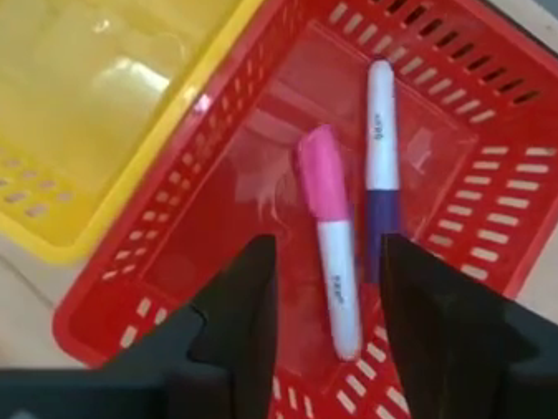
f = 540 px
### Should the gripper move right or left so that it ends up farther from the red bin at pixel column 490, row 43?
left

### Which side of the image would the red bin at pixel column 490, row 43 move toward on its way to the pink-capped marker at pixel column 325, row 192, the left or the right?
left

### Is the white-and-purple marker at pixel column 383, row 158 farther than 9.7 in from the gripper's fingertips by straight-line distance? Return a boolean.
false

### gripper needs to close in on the red bin at pixel column 490, row 43 — up or down in the frame?
up

